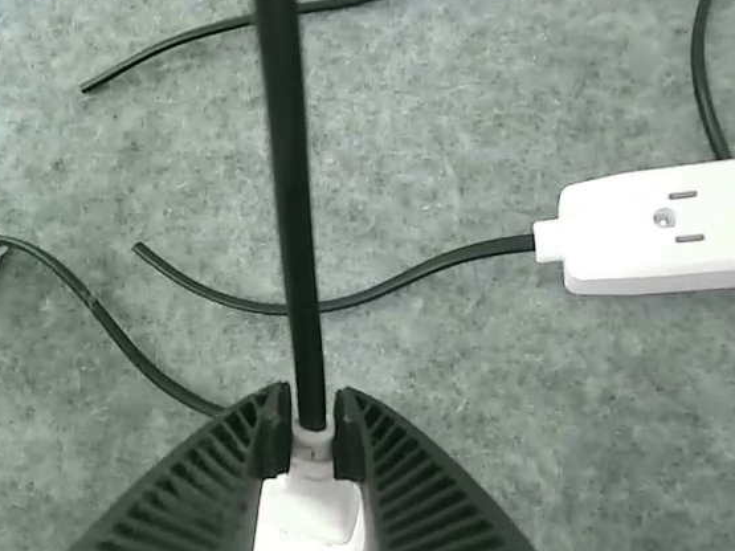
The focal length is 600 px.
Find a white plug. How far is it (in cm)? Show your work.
Location: (682, 228)
Edge pixels: (648, 172), (656, 292)
Size in the image = √((656 - 648)² + (292 - 172)²) = 120 px
Physical size ≈ 3.2 cm
Depth = focal length × physical size / size in the image = 600 × 3.2 / 120 = 16.0 cm
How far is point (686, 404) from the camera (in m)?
0.162
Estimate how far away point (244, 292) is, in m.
0.198
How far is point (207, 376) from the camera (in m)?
0.192
